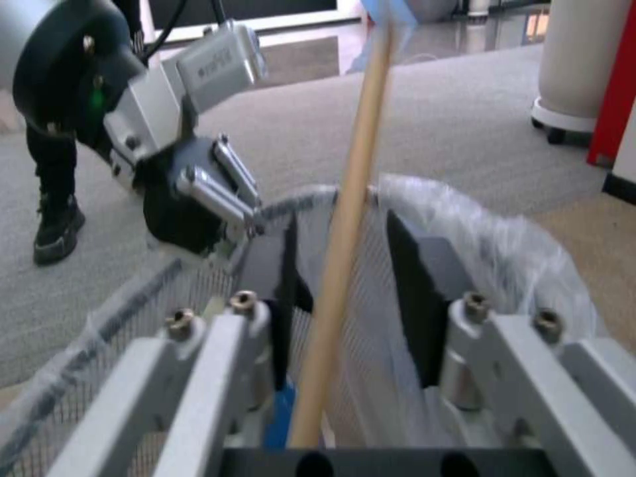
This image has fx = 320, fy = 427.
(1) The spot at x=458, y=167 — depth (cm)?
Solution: 128.4 centimeters
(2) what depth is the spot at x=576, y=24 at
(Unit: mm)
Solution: 1186 millimeters
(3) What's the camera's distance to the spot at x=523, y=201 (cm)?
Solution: 104.7 centimeters
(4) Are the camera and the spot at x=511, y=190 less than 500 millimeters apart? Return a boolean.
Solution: false
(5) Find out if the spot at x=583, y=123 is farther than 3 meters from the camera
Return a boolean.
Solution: false
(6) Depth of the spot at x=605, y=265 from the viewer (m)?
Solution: 0.784 meters
